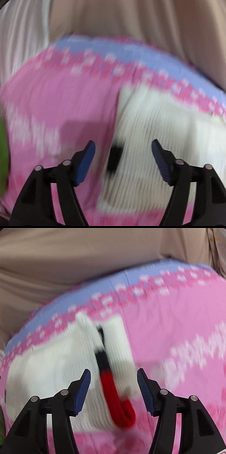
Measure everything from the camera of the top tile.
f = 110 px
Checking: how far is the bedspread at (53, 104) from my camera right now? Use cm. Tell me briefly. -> 19.2 cm, roughly.
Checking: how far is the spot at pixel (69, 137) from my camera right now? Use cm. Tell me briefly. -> 17.3 cm, roughly.
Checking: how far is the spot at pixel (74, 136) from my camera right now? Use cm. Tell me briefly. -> 17.4 cm, roughly.
